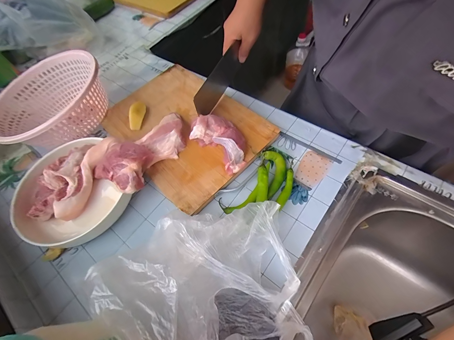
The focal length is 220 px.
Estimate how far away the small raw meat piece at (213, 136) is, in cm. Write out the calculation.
Edge pixels: (196, 117), (245, 163)
Physical size: about 12.2 cm
Size in the image = sqrt((245 - 196)^2 + (163 - 117)^2) = 67 px
Distance = focal length * physical size / size in the image = 220 * 12.2 / 67 = 40.1 cm
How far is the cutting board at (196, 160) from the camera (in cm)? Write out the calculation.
Edge pixels: (147, 82), (236, 177)
Physical size: about 26.2 cm
Size in the image = sqrt((236 - 147)^2 + (177 - 82)^2) = 130 px
Distance = focal length * physical size / size in the image = 220 * 26.2 / 130 = 44.3 cm
